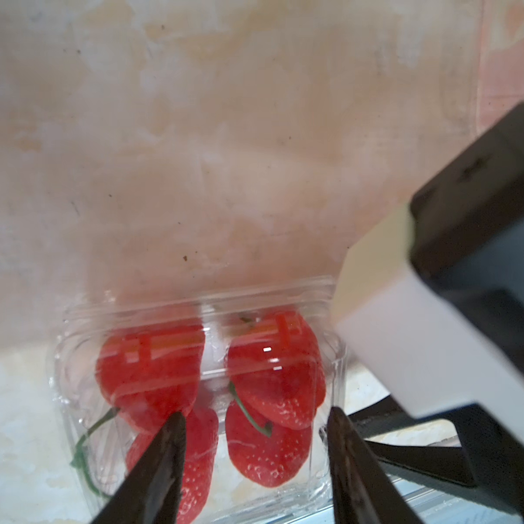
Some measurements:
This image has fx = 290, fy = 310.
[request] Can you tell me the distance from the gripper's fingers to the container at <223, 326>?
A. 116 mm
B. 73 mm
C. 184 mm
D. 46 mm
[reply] D.
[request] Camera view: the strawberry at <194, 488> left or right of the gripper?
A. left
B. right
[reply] A.
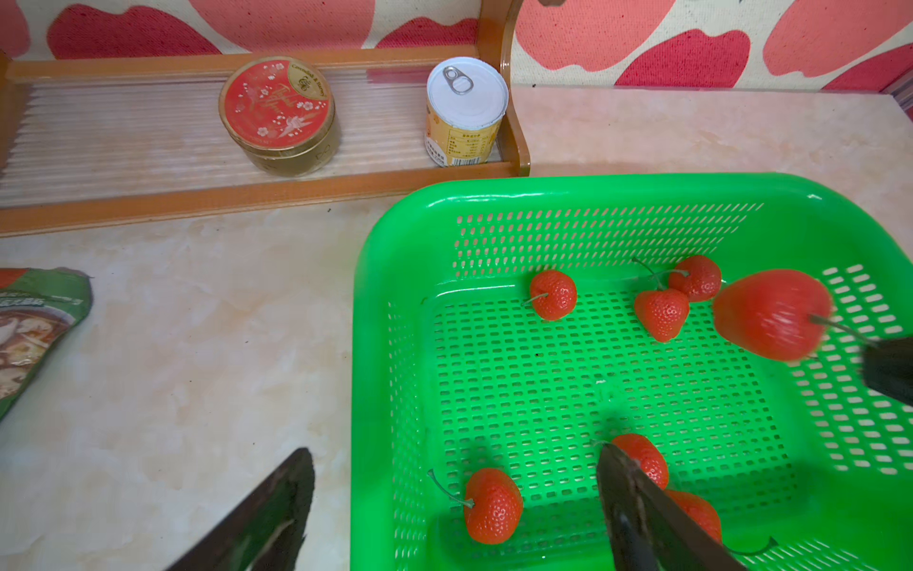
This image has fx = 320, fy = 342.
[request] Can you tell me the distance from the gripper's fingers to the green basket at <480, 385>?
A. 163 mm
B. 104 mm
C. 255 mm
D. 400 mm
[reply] A.
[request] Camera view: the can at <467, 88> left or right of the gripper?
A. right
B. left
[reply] A.
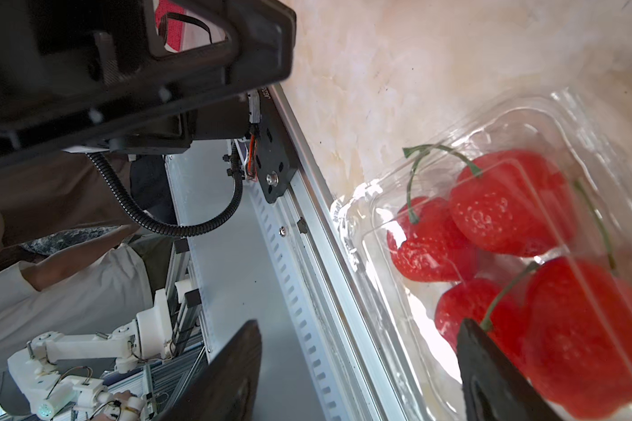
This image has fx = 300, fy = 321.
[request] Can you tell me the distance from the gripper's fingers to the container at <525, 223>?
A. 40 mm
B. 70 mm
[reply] B.
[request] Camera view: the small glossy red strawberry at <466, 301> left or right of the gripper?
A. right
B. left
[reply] A.
